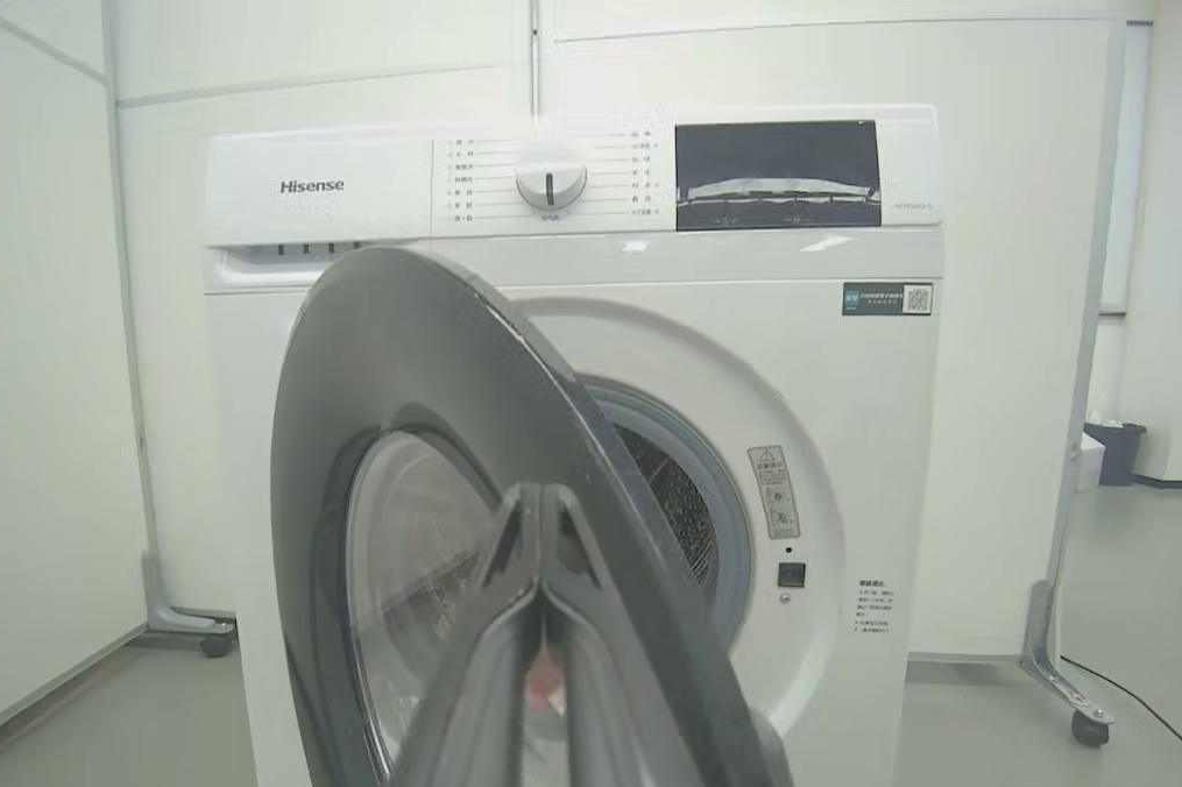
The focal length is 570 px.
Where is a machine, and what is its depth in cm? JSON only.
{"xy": [702, 242], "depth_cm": 38.1}
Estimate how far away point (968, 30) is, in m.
0.801
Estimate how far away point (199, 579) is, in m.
1.081
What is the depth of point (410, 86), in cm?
90.3
